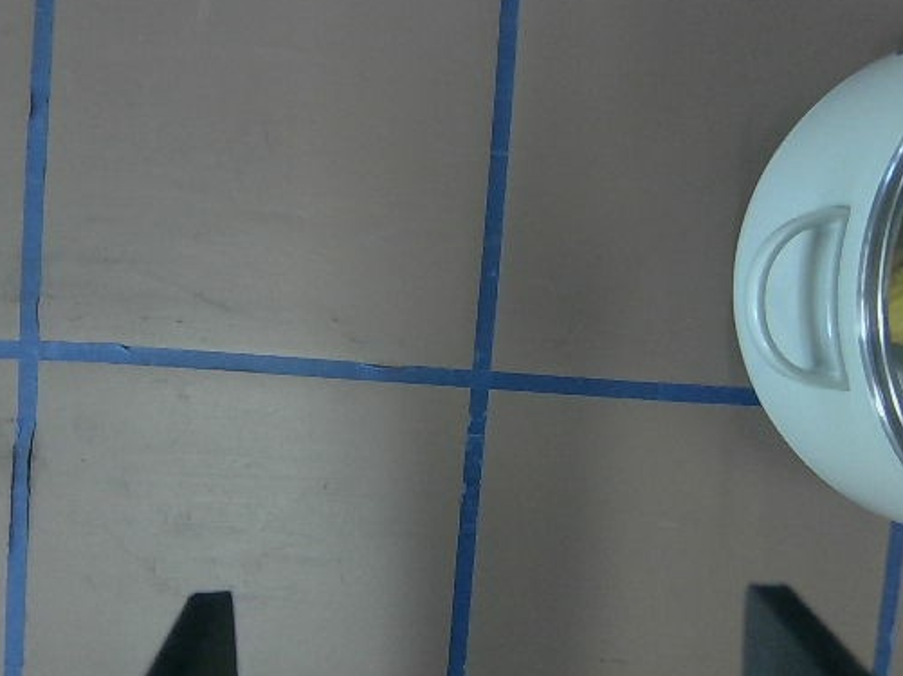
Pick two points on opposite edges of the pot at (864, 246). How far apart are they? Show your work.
Real size ~ 19.6 cm
Opposite edges: (861, 71), (861, 503)
Size in pixels = 503 - 71 = 432 px
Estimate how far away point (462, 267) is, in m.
0.441
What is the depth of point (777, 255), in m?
0.353
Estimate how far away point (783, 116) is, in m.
0.443
